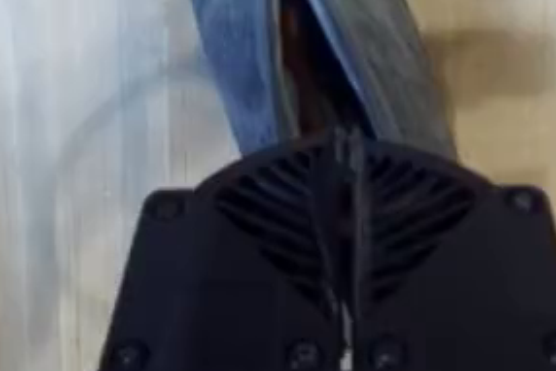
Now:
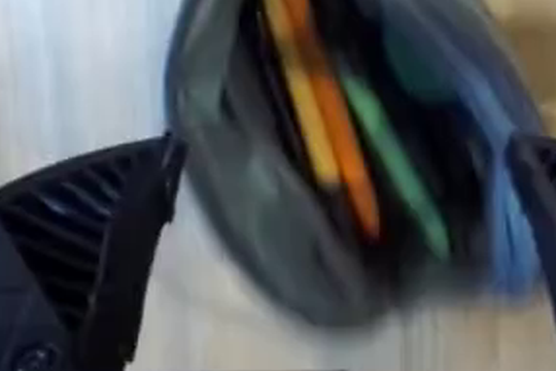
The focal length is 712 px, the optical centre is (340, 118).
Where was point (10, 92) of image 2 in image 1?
out of view
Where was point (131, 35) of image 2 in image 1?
[101, 51]
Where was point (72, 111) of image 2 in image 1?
[39, 123]
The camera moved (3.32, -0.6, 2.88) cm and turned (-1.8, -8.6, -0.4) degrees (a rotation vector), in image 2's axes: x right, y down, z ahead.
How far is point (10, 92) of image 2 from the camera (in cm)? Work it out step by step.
In image 1: out of view, so can't triangulate
Depth by eye ≈ 33.4 cm
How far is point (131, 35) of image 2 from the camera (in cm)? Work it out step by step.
In image 1: (101, 51)
Lens distortion: small
Without the rotation = (101, 51) rotated by (1.8, 8.6, 0.4) degrees = (215, 30)
Shift in x = 215 − 131 = 84 px
Pixels from centre = 215 − 340 = -125 px
Depth = (focal length × move right − pixels from centre × move ahead) ÷ shift = (712 × 3.32 − (-125) × 2.88) ÷ 84 = (2363.84 − (-360)) ÷ 84 = 2723.84 ÷ 84 = 32.4 cm
